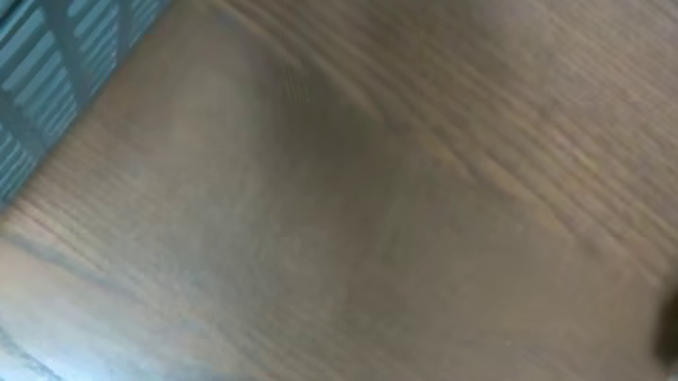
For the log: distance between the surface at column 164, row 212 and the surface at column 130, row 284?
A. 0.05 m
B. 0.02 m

A

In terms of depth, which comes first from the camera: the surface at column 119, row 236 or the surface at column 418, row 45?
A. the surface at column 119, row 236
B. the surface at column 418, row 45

A

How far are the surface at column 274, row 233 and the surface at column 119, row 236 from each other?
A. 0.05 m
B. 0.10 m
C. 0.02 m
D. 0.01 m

B

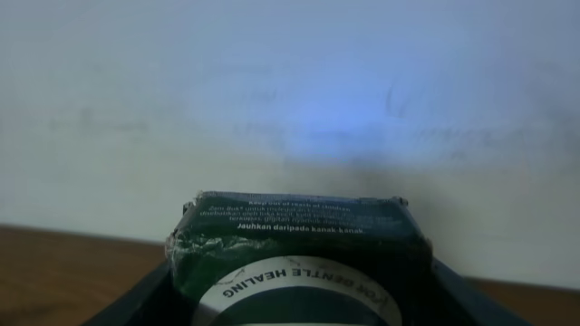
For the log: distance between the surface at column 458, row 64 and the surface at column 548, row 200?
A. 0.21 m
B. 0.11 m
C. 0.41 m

B

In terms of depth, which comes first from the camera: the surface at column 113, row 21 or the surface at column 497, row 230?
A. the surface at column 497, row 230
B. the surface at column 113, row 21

B

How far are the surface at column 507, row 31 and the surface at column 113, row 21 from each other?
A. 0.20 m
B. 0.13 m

A

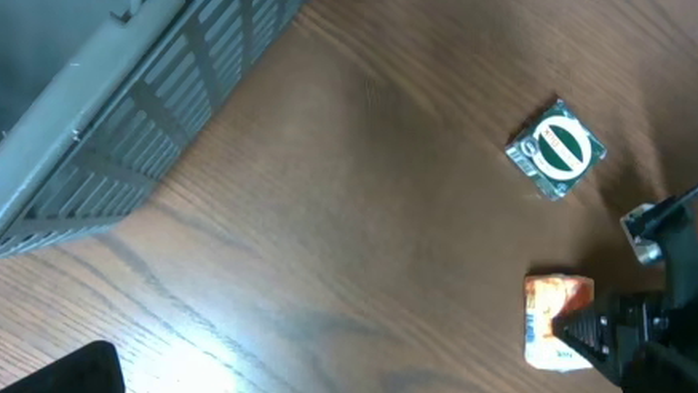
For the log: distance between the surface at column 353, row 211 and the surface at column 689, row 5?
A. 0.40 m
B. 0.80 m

A

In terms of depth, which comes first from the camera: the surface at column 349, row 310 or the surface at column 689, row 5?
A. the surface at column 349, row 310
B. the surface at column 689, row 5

A

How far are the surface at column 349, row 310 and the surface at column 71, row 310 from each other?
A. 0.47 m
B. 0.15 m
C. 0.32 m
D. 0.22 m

D

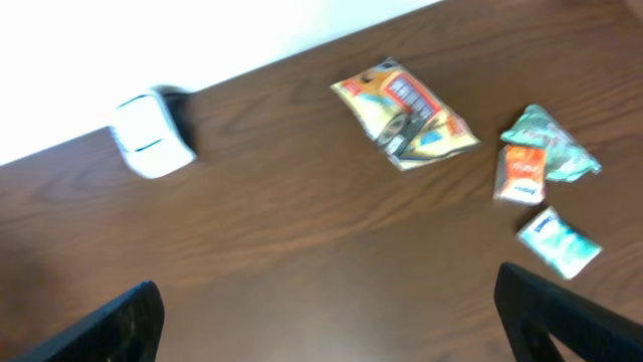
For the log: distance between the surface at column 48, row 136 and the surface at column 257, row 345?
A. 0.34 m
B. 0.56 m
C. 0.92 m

B

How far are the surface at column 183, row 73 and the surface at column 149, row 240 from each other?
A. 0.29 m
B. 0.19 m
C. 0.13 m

A

